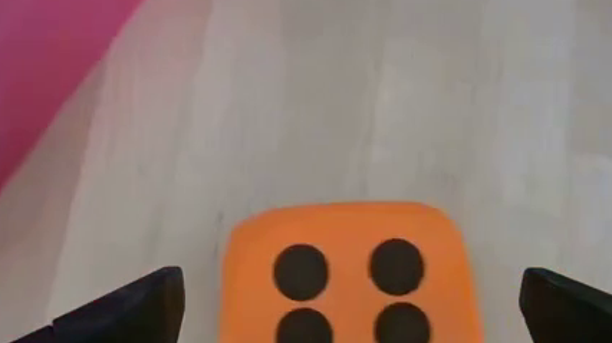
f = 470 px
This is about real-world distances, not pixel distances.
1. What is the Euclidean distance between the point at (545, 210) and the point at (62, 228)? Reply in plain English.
About 24 centimeters.
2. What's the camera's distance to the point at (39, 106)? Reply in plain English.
Maybe 22 centimeters.
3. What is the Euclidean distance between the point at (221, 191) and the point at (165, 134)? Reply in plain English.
I'd say 4 centimeters.
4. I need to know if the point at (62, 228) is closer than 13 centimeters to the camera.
No
